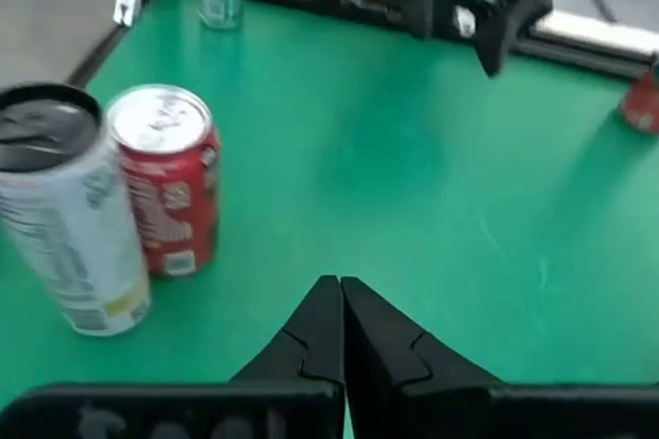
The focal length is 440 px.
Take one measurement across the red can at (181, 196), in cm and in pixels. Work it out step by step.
Real span ≈ 12.8 cm
Opposite edges: (151, 84), (201, 268)
Span in pixels = sqrt((201 - 151)^2 + (268 - 84)^2) = 191 px
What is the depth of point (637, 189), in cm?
45.8
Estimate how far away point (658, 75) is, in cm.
48.2
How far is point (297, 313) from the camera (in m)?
0.082
